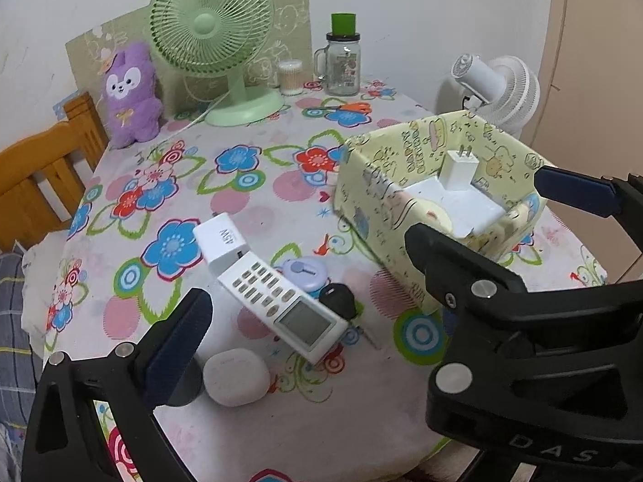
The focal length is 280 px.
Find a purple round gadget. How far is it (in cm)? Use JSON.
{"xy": [303, 273], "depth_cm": 25.6}
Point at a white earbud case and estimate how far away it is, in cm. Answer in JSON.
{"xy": [237, 377], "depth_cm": 17.7}
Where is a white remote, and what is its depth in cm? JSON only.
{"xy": [283, 305], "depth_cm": 22.2}
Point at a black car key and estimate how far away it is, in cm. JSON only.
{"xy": [338, 298], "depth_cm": 24.1}
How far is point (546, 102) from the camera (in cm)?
87.8
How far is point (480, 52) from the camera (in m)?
0.762
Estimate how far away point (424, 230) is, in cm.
9.6
